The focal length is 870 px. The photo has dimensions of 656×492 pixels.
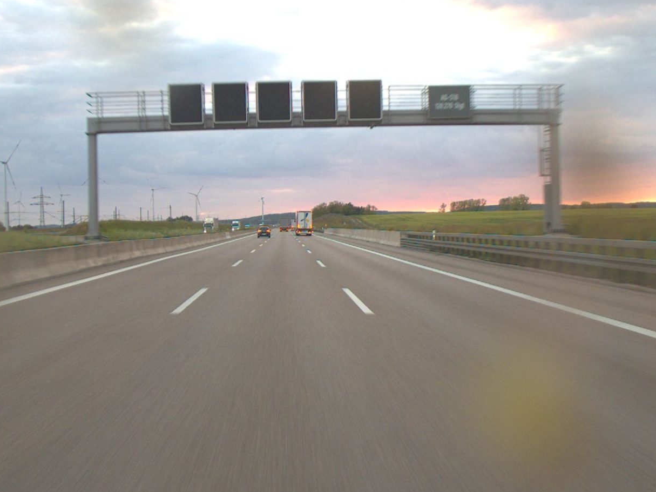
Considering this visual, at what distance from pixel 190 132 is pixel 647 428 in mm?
30545

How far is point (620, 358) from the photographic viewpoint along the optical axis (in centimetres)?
1105

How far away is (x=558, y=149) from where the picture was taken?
3703cm

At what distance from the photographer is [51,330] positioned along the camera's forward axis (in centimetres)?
1387

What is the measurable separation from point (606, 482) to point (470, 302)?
13.9m

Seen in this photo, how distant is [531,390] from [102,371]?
4753 mm

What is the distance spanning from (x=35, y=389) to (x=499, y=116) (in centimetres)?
3055

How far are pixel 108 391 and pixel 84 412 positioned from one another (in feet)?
3.11

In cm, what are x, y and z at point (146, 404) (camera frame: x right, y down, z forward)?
(-168, 139, 805)

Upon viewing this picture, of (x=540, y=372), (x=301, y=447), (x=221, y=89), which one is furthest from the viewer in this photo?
(x=221, y=89)

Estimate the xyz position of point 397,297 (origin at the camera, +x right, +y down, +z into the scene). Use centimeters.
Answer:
(164, 117, 2075)

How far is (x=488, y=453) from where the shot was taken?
636 cm

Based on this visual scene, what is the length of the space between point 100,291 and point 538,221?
25.4 metres

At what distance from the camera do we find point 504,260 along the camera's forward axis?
1487 inches

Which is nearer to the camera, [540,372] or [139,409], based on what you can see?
[139,409]

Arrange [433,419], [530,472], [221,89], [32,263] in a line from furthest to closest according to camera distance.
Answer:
[221,89] > [32,263] > [433,419] > [530,472]

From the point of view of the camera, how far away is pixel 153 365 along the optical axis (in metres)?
10.4

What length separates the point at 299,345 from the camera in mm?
12228

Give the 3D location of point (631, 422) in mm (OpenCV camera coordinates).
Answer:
(2541, 1408, 7409)

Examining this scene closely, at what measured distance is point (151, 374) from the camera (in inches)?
381

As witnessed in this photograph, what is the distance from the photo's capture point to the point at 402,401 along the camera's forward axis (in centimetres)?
828

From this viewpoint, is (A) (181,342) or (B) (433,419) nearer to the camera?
(B) (433,419)

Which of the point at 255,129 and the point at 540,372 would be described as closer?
the point at 540,372
